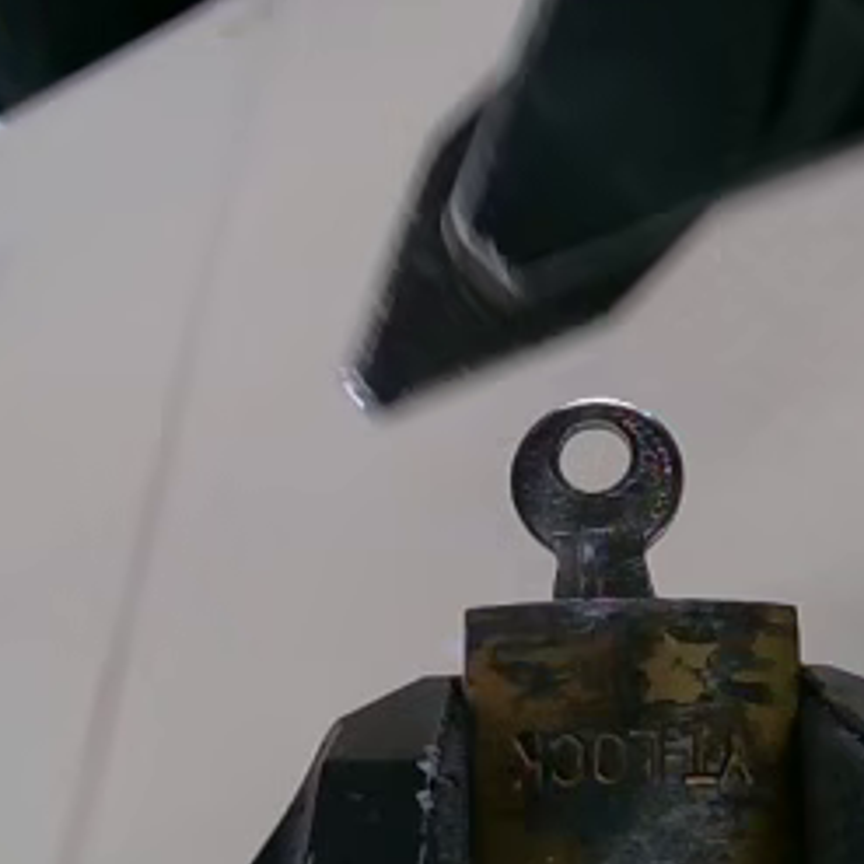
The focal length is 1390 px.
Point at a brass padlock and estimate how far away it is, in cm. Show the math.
Location: (631, 711)
Opposite edges: (466, 675), (795, 667)
Size in pixels = √((795 − 466)² + (675 − 667)²) = 329 px
Physical size ≈ 2.3 cm
Depth = focal length × physical size / size in pixels = 1390 × 2.3 / 329 = 9.7 cm
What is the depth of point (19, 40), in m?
0.855
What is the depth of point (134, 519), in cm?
37.5
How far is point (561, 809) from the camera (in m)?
0.094
